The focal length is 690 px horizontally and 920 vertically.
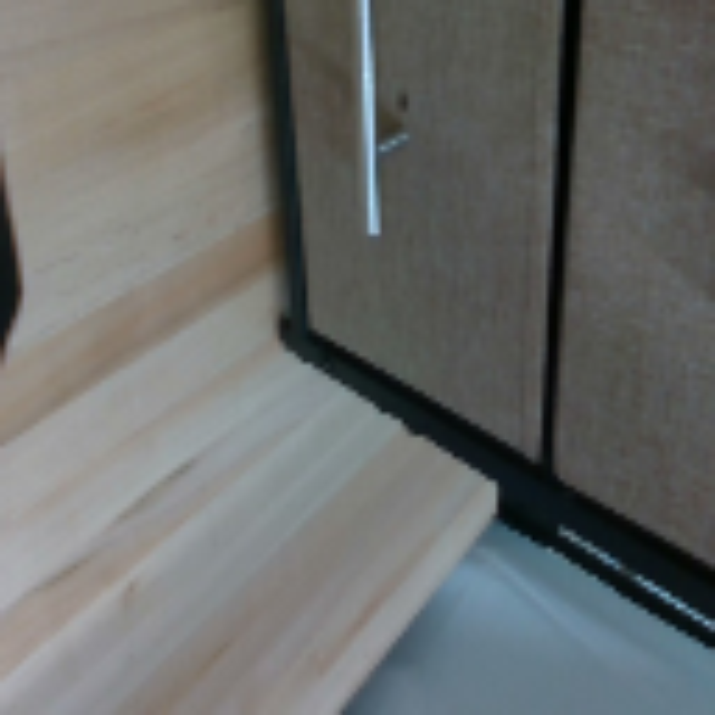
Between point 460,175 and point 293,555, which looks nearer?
point 460,175

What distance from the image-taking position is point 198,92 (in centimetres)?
45.5

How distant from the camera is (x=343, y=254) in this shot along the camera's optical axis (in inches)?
18.50

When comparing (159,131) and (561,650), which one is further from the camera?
(561,650)

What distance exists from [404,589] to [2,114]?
529mm

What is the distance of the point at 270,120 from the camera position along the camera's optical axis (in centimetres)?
50.2

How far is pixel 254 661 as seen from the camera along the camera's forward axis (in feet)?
1.951

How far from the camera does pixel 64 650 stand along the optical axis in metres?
0.460

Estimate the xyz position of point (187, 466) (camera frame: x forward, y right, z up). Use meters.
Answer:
(0.505, -0.125, -0.061)

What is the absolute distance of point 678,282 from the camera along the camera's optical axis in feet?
1.003

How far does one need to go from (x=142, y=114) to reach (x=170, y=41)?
0.039 m

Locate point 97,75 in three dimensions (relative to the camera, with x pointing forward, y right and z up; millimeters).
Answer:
(405, -152, 122)

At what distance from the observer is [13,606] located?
0.429 meters

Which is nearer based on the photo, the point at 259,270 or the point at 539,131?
the point at 539,131

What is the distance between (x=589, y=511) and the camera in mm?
372

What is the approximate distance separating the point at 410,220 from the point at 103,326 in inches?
7.83

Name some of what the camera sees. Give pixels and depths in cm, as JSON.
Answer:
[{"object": "silver bar handle", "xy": [371, 114], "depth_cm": 40.4}]

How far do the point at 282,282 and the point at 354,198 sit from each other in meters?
0.112
